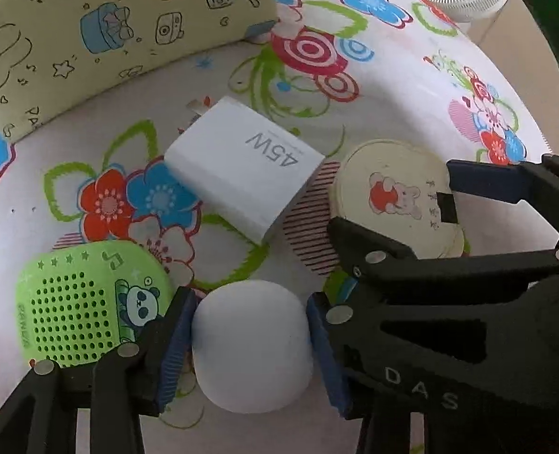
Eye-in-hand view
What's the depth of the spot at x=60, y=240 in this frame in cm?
About 12.0 centimetres.
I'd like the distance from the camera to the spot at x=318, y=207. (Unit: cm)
About 14.2 centimetres.
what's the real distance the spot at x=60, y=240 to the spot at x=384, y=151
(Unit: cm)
About 17.9 centimetres.
